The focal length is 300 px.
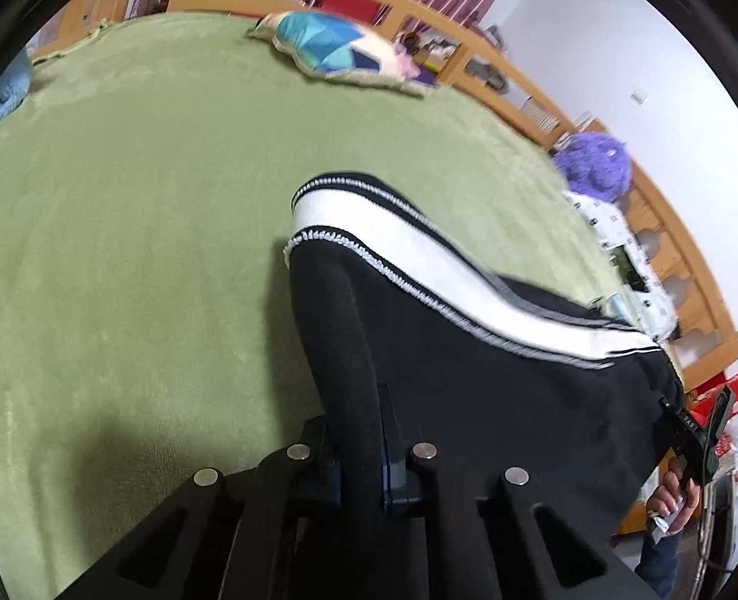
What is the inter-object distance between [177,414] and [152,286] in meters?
0.067

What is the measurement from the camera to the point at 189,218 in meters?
0.155

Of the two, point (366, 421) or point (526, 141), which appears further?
point (526, 141)

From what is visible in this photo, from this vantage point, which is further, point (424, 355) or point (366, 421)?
point (424, 355)

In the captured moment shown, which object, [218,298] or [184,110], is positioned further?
[184,110]

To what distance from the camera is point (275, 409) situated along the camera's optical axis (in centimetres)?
12.3

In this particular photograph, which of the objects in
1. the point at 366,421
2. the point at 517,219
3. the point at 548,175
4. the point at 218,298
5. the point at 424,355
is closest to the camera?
the point at 366,421

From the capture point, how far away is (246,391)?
0.399ft

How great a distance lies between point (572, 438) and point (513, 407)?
87mm

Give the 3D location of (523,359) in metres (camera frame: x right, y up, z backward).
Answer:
(0.115, -0.042, -0.199)

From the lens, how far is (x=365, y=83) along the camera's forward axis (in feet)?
1.433

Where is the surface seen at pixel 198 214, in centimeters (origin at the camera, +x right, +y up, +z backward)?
(-10.4, 5.4, -15.9)

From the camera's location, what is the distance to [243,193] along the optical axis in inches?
7.31

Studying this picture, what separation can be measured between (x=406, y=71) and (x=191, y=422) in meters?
0.649

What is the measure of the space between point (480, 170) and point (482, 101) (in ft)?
2.507

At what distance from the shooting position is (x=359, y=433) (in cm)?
8.7

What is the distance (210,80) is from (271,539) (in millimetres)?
436

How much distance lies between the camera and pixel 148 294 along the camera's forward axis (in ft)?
0.394

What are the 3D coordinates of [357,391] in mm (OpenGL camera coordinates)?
(-4, -31, -99)

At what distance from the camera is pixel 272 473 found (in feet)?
0.222

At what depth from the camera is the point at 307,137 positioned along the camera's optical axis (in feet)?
0.863

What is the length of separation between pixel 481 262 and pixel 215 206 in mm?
233

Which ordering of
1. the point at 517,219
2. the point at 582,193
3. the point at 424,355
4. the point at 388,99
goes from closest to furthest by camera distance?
the point at 424,355
the point at 517,219
the point at 388,99
the point at 582,193
